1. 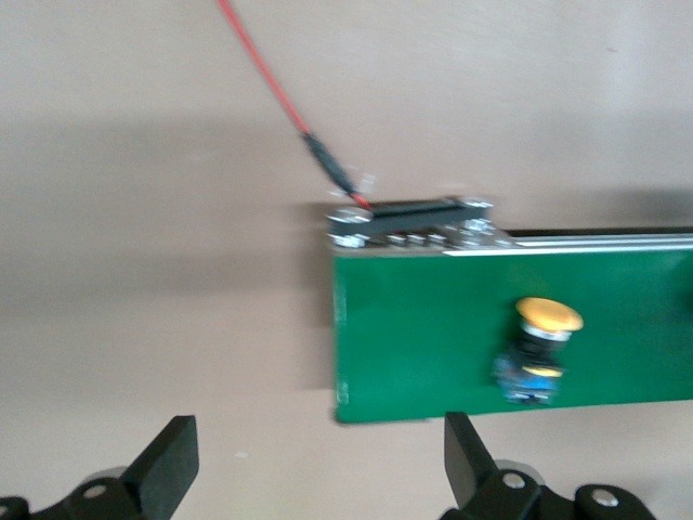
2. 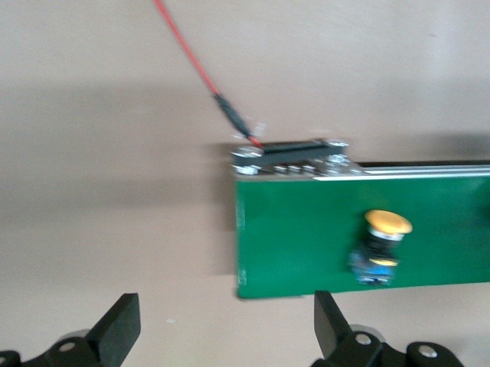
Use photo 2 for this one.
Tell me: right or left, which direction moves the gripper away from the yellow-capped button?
Left.
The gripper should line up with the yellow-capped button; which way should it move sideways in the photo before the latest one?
Right.
